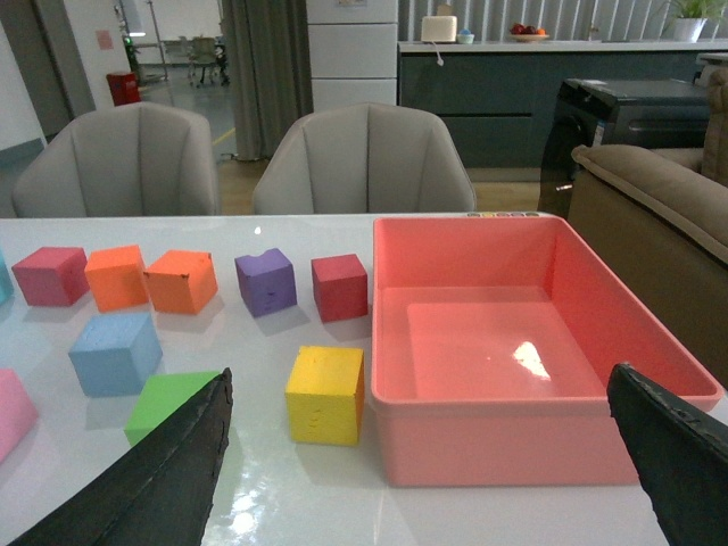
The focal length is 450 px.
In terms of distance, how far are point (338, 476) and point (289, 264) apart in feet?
0.91

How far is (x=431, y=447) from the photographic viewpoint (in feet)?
1.10

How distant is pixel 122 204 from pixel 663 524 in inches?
46.98

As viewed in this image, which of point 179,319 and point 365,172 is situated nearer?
point 179,319

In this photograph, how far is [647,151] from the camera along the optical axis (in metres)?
1.50

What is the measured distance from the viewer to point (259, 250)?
2.478 feet

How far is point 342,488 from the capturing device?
0.37m

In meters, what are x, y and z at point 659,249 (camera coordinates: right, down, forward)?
(0.809, -0.079, 1.235)

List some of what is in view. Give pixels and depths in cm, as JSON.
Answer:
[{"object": "central blue cube", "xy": [115, 352], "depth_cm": 43.4}, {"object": "pink-red plastic bin", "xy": [569, 296], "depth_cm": 54.8}]

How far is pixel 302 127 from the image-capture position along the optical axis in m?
1.04

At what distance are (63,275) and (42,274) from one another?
0.03 metres

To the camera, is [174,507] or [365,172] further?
[365,172]

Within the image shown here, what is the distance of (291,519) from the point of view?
1.146 feet

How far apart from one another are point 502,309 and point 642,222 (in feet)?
3.26

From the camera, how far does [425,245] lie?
604 mm

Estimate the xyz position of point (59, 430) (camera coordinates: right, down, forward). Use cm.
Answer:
(-29.0, 14.4, 42.5)

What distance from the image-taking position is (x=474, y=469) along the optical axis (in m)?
0.35

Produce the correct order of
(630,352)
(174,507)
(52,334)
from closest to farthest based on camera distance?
(174,507), (630,352), (52,334)
